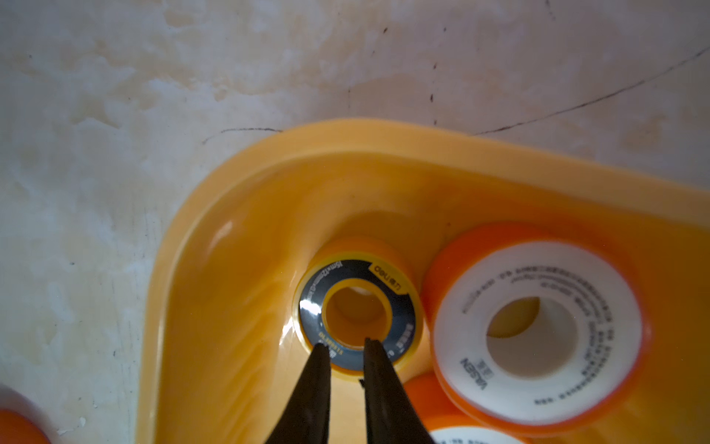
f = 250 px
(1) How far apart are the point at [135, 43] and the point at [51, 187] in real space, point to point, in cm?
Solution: 9.0 centimeters.
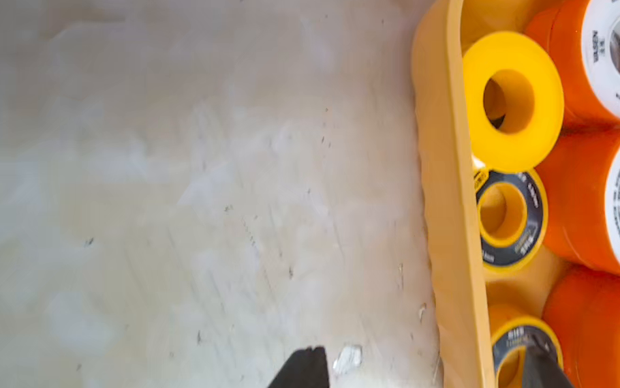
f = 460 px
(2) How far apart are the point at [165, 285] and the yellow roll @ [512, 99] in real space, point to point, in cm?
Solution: 16.3 centimeters.
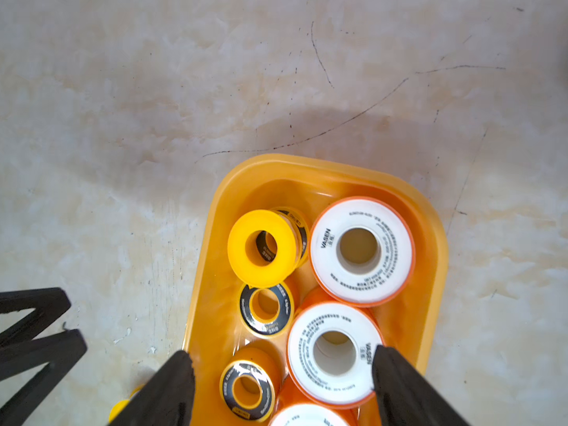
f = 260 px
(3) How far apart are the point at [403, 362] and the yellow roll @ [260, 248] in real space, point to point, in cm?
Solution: 15.7 centimeters.
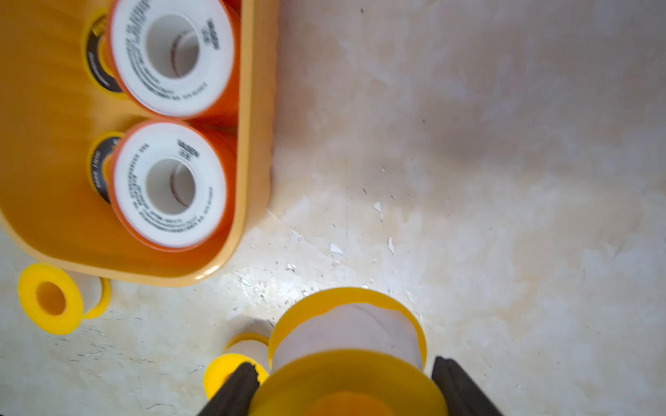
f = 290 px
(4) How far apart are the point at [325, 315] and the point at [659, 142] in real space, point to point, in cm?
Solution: 22.9 centimeters.
